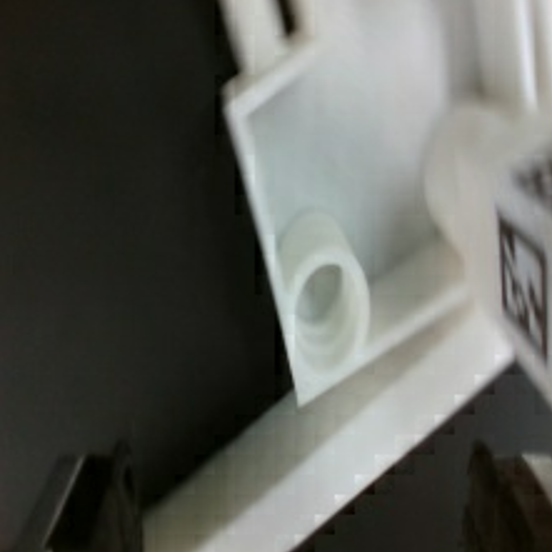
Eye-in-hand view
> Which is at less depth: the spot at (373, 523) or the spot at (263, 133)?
spot at (263, 133)
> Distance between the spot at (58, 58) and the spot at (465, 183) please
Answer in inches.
5.9
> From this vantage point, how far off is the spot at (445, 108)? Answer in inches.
6.4
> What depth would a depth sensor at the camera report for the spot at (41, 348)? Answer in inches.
6.5
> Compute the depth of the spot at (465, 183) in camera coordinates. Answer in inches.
5.7
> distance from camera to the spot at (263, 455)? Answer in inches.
6.8
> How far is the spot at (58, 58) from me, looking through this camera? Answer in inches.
5.6
